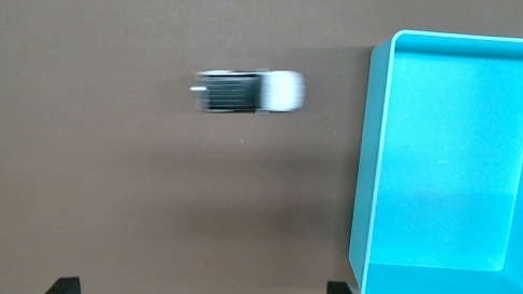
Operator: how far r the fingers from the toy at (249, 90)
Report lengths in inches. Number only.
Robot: 14.4
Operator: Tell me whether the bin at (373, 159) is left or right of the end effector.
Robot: right
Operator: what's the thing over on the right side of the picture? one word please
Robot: bin
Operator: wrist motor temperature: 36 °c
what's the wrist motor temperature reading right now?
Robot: it's 36 °c
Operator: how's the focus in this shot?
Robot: it's a bit blurry, with horizontal motion blur on some of what's in view.
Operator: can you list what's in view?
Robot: a small white and black toy truck, a blue bin, a brown surface and the dark tips of the gripper at the bottom edge.
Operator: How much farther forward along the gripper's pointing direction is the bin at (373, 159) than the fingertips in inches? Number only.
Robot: 12.5
